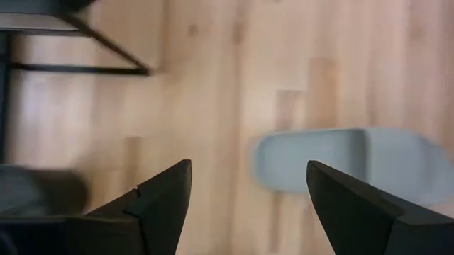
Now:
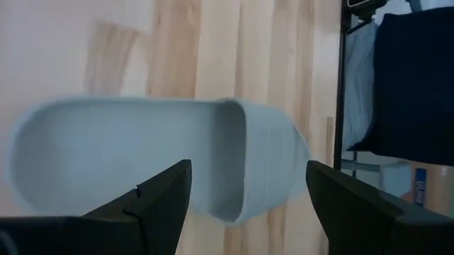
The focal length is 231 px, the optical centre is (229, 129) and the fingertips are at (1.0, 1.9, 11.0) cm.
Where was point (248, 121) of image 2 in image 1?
[371, 140]
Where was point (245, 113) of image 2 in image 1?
[369, 135]
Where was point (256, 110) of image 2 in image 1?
[380, 132]
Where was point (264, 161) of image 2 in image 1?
[386, 168]
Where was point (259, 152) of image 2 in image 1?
[382, 161]
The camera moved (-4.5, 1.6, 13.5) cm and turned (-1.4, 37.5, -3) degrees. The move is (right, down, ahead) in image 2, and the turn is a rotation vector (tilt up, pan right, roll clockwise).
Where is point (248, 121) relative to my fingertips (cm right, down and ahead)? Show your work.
Same point in image 1: (371, 140)
Lens distortion: small
Without the rotation = (371, 140) rotated by (1.4, -37.5, 3) degrees = (205, 136)
Shift in x = 205 - 248 = -43 px
Pixels from centre = 205 - 229 = -24 px
Depth = (focal length * move right - pixels from centre * move ahead) / shift = (231 * (-4.5) - (-24) * 13.5) / (-43) = (-1039.5 - (-324)) / (-43) = -715.5 / (-43) = 16.6 cm
Right of the camera = (x - centre x) * depth / focal length = (248 - 229) * 16.6 / 231 = 1.4 cm
Down from the camera = (y - centre y) * depth / focal length = (121 - 129) * 16.6 / 231 = -0.6 cm
Offset = (right, down, depth) - fingertips = (1.4, -0.6, 16.6) - (1.0, 1.9, 11.0) = (0.4, -2.5, 5.6) cm
Between the fingers? no
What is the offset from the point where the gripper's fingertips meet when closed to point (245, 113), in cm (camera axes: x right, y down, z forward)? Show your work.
Same point in image 1: (369, 135)
Lens distortion: small
Without the rotation = (369, 135) rotated by (1.4, -37.5, 3) degrees = (203, 131)
Shift in x = 203 - 245 = -42 px
Pixels from centre = 203 - 229 = -26 px
Depth = (focal length * move right - pixels from centre * move ahead) / shift = (231 * (-4.5) - (-26) * 13.5) / (-42) = (-1039.5 - (-351)) / (-42) = -688.5 / (-42) = 16.4 cm
Right of the camera = (x - centre x) * depth / focal length = (245 - 229) * 16.4 / 231 = 1.1 cm
Down from the camera = (y - centre y) * depth / focal length = (113 - 129) * 16.4 / 231 = -1.1 cm
Offset = (right, down, depth) - fingertips = (1.1, -1.1, 16.4) - (1.0, 1.9, 11.0) = (0.1, -3.0, 5.4) cm
Between the fingers? no
